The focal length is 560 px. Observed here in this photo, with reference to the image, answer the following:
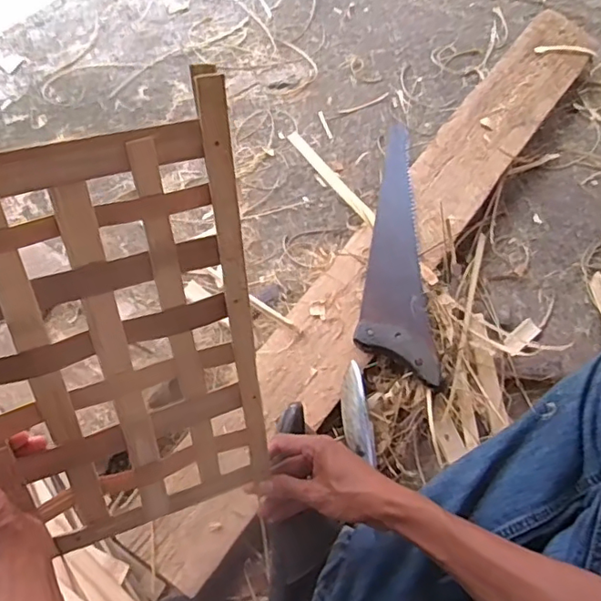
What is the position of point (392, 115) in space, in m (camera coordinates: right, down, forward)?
(0.163, -0.330, 0.990)

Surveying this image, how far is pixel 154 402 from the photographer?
0.47m

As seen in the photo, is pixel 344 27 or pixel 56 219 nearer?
pixel 56 219

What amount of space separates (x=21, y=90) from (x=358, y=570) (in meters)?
0.97

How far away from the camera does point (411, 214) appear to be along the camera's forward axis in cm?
83.2

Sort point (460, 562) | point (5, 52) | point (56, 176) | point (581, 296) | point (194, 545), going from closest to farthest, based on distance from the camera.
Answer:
point (56, 176)
point (460, 562)
point (194, 545)
point (581, 296)
point (5, 52)

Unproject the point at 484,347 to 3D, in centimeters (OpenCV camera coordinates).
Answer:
(24.7, 6.3, 74.4)

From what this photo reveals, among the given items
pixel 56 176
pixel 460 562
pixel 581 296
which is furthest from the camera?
pixel 581 296

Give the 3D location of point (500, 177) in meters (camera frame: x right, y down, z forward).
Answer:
(0.316, -0.195, 0.879)

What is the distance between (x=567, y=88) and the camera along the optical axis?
97.8 cm

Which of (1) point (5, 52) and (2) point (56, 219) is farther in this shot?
(1) point (5, 52)

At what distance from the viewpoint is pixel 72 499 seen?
48.3 cm

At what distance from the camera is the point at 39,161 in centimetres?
34.6

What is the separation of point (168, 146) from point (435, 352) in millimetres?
481

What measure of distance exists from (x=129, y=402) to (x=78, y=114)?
2.360 feet

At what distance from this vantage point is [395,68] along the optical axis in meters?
1.03

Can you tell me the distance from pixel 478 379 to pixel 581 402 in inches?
8.80

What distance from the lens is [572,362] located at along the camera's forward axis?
30.99 inches

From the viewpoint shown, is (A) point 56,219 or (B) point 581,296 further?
(B) point 581,296

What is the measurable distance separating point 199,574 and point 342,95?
801 mm

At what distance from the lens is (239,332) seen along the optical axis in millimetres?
468

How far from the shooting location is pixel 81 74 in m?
1.02

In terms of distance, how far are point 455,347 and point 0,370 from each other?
0.55 m
